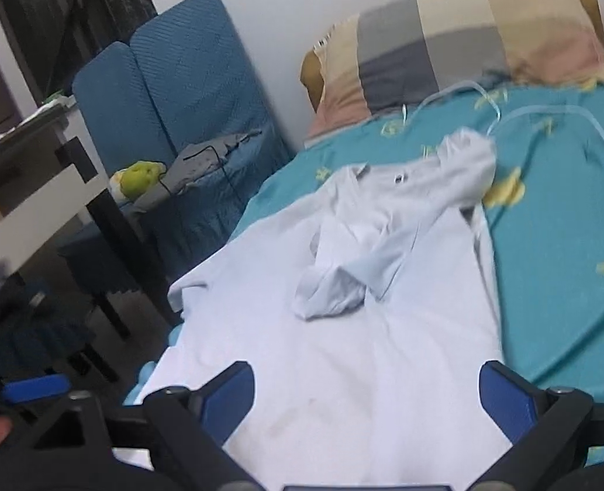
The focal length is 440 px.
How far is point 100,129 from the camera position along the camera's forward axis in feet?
4.82

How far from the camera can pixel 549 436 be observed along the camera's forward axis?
0.06m

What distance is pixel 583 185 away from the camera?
432mm

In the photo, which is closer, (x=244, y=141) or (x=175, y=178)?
(x=175, y=178)

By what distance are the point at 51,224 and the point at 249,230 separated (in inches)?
16.29

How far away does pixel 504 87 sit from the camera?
0.77 metres

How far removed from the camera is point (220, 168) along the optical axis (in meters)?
1.09

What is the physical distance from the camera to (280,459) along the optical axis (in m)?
0.28

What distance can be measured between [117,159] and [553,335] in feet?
5.08

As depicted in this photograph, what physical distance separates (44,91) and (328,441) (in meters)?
2.10

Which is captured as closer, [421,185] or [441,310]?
[441,310]

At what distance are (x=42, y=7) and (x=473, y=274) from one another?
6.814 ft

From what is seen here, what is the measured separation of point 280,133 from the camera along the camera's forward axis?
1454mm

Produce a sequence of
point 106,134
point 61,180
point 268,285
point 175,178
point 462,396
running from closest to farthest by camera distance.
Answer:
point 462,396 < point 268,285 < point 61,180 < point 175,178 < point 106,134

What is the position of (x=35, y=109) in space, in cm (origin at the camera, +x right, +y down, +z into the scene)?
(-133.8, -66.9, 178.2)

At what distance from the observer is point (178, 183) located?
1098 mm

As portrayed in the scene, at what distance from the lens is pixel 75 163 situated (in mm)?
794

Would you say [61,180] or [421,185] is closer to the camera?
[421,185]

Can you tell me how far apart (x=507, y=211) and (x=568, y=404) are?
16.28 inches

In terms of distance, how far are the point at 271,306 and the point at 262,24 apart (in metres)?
1.11

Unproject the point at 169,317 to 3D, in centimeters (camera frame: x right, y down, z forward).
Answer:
(-32.2, 16.7, 100.2)

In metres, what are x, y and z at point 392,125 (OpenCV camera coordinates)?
(0.178, -0.247, 0.851)

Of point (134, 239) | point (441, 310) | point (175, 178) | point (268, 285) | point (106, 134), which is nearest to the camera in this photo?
point (441, 310)
